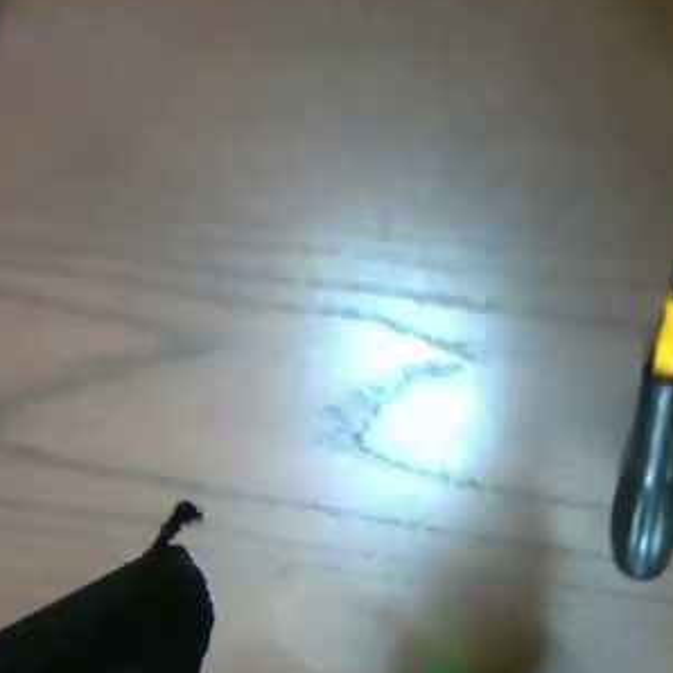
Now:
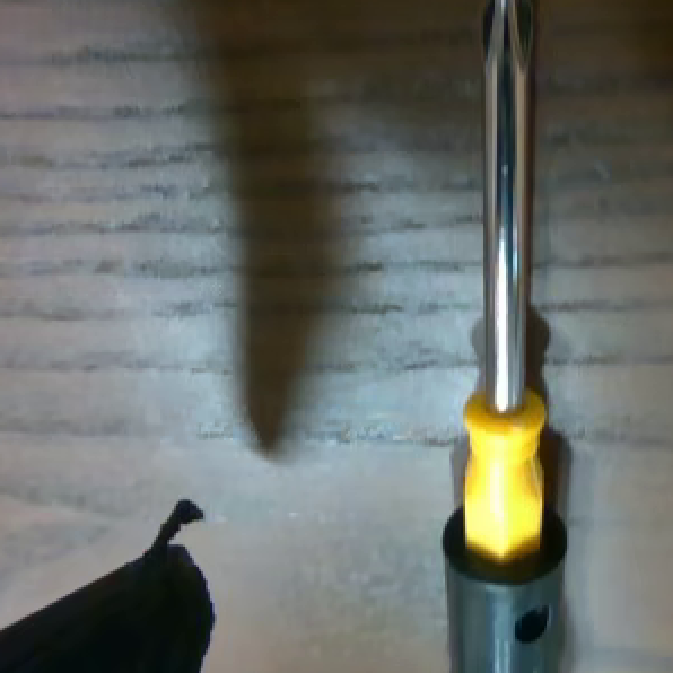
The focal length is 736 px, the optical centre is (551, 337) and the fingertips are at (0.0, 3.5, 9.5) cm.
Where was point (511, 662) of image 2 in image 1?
[663, 434]
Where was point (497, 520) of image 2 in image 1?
[672, 353]
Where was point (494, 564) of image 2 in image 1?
[667, 376]
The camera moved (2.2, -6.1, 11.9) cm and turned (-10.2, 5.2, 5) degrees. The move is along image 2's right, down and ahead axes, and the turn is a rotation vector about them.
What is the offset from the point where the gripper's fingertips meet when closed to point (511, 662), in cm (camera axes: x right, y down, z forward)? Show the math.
Match in image 1: (663, 434)
Lens distortion: small
Corrected for the turn = (663, 434) rotated by (10.2, -5.2, -5) degrees = (597, 295)
Disparity in y = 295 - 662 = -367 px
Pixels from centre = 295 - 337 = -42 px
Depth = (focal length * move down - pixels from centre * move ahead) / disparity = (736 * (-6.1) - (-42) * 11.9) / (-367) = (-4489.6 - (-499.8)) / (-367) = -3989.8 / (-367) = 10.9 cm
Right of the camera = (x - centre x) * depth / focal length = (511 - 551) * 10.9 / 736 = -0.6 cm
Down from the camera = (y - centre y) * depth / focal length = (662 - 337) * 10.9 / 736 = 4.8 cm
From the fingertips = (right, down, depth) - fingertips = (-0.6, 4.8, 10.9) - (0.0, 3.5, 9.5) = (-0.6, 1.3, 1.4) cm
Between the fingers? no
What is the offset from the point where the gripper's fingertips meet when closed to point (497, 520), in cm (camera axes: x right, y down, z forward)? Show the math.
Match in image 1: (672, 353)
Lens distortion: small
Corrected for the turn = (672, 353) rotated by (10.2, -5.2, -5) degrees = (600, 214)
Disparity in y = 214 - 520 = -306 px
Pixels from centre = 214 - 337 = -123 px
Depth = (focal length * move down - pixels from centre * move ahead) / disparity = (736 * (-6.1) - (-123) * 11.9) / (-306) = (-4489.6 - (-1463.7)) / (-306) = -3025.9 / (-306) = 9.9 cm
Right of the camera = (x - centre x) * depth / focal length = (497 - 551) * 9.9 / 736 = -0.7 cm
Down from the camera = (y - centre y) * depth / focal length = (520 - 337) * 9.9 / 736 = 2.5 cm
From the fingertips = (right, down, depth) - fingertips = (-0.7, 2.5, 9.9) - (0.0, 3.5, 9.5) = (-0.7, -1.0, 0.4) cm
Between the fingers? maybe
